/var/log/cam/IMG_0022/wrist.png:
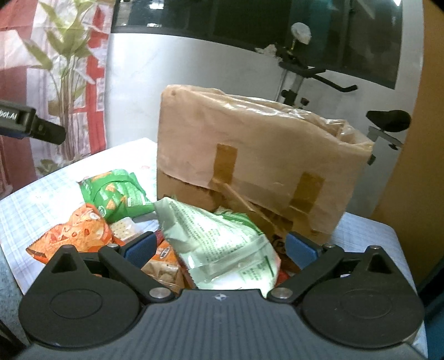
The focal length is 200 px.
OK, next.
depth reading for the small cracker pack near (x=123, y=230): 302 millimeters.
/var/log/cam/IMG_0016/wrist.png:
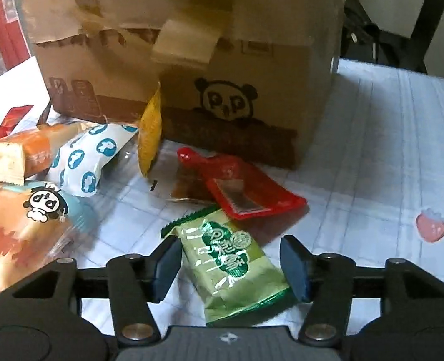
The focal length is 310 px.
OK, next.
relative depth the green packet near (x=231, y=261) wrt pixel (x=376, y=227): -49 millimeters.
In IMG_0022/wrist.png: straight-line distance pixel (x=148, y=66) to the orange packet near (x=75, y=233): 1170 millimeters.
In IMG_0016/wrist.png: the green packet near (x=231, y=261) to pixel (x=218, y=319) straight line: 26 millimeters.
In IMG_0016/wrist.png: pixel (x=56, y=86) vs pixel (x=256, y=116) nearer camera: Pixel (x=256, y=116).
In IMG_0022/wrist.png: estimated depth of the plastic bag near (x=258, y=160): 250 millimeters.
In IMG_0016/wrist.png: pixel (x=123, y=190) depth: 231 millimeters.
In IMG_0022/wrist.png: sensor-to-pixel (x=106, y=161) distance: 531 millimeters.
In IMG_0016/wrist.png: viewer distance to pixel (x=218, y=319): 120 millimeters.
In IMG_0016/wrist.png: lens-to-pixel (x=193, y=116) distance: 236 millimeters.
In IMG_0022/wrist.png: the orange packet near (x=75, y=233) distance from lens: 197 millimeters.
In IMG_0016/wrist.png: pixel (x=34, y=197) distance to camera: 172 millimeters.
